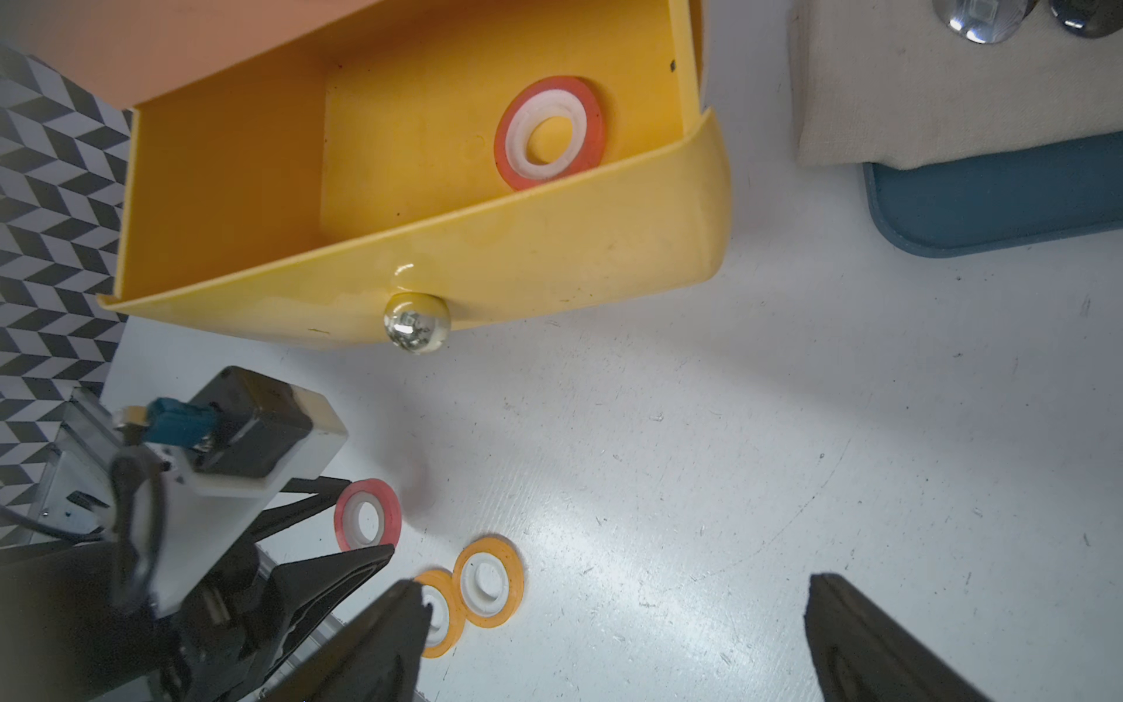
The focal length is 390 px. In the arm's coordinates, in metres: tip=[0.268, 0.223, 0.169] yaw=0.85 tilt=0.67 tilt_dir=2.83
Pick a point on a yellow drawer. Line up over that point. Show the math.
Yellow drawer: at (547, 267)
Spot straight below the gripper: (669, 490)
Offset right in the image ≈ -0.022 m
Offset up in the image ≈ 0.083 m
Image right, in the arm's axes = (cos(yaw), sin(yaw)) = (cos(0.85), sin(0.85)) = (0.660, 0.751)
Image up, in the arm's axes = (-sin(yaw), cos(yaw)) = (-0.751, 0.660)
Move = offset right * image right + offset up * image up = -0.022 * (0.660, 0.751) + 0.083 * (-0.751, 0.660) = (-0.077, 0.038) m
Target = tip + move = (0.268, 0.223) + (-0.077, 0.038) = (0.191, 0.261) m
Length of the move = sqrt((-0.077)^2 + 0.038^2) = 0.086 m
Lined up to begin with (within 0.02 m)? 0.086 >= 0.02, so no
